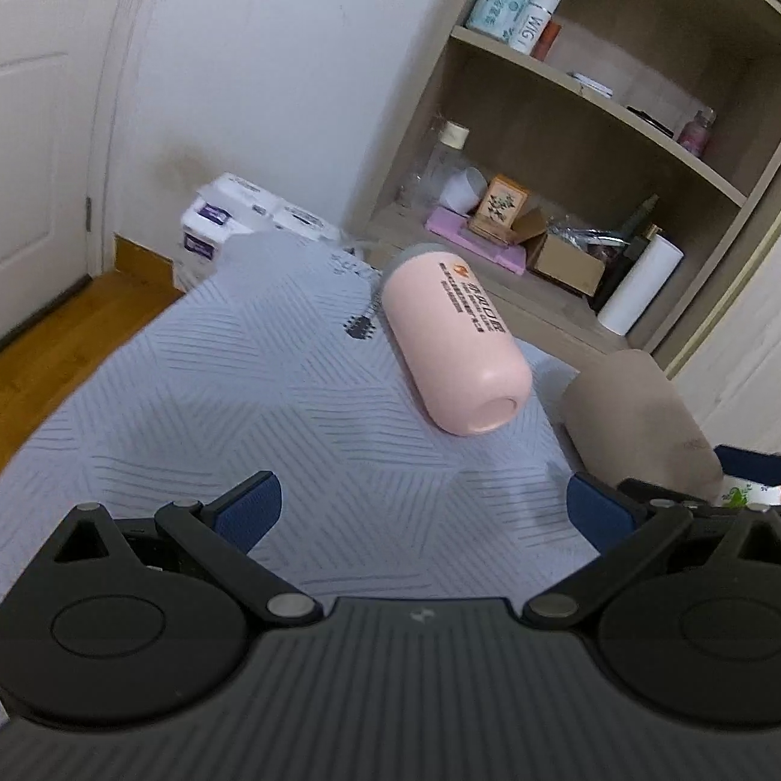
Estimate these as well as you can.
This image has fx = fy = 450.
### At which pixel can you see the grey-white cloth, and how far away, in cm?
(x=204, y=421), 18.6 centimeters

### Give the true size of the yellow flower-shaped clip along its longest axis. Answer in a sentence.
I can't answer that: there isn't a yellow flower-shaped clip in the photo.

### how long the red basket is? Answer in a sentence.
I can't spot any red basket.

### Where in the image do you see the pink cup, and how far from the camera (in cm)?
(x=455, y=343), 22.6 centimeters

